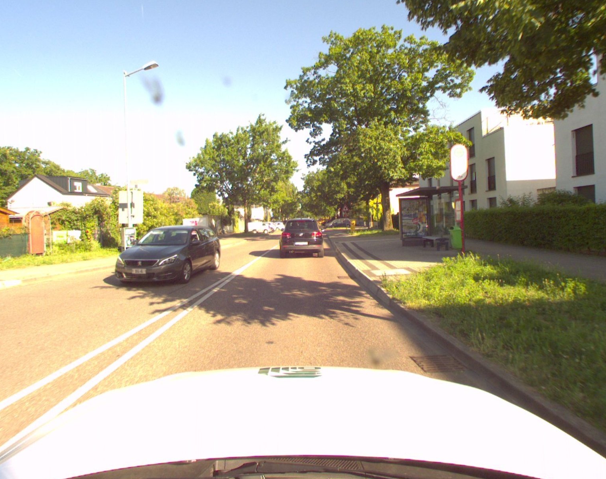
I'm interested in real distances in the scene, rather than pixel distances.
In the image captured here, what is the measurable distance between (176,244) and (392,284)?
577cm

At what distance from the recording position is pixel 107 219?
2163 centimetres

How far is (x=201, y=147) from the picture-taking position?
44.9 meters

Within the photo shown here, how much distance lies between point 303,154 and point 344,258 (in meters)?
20.7

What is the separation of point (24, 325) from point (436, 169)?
2347 cm

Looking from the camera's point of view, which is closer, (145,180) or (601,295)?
(601,295)

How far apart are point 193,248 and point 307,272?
342cm

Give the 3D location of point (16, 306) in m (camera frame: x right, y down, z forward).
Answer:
(-5.42, 1.24, 7.07)

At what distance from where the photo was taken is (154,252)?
9538 millimetres

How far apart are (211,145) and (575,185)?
107 feet

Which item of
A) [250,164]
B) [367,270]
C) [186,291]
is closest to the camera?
[186,291]

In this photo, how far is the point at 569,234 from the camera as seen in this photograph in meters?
12.6

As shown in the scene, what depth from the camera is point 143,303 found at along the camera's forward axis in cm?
736

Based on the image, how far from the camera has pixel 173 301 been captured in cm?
748

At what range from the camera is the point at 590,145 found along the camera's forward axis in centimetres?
1915

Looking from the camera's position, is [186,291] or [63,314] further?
[186,291]

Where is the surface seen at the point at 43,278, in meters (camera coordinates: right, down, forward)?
(-7.34, 1.09, 10.57)

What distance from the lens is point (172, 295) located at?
320 inches

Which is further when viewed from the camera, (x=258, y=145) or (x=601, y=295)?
(x=258, y=145)

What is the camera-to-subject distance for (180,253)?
9.84 metres

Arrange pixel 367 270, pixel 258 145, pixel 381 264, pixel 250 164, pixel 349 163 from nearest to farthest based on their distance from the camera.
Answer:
pixel 367 270 → pixel 381 264 → pixel 349 163 → pixel 258 145 → pixel 250 164

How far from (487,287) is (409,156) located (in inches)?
884

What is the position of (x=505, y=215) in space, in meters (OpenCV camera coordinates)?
(8.30, -1.01, 16.27)
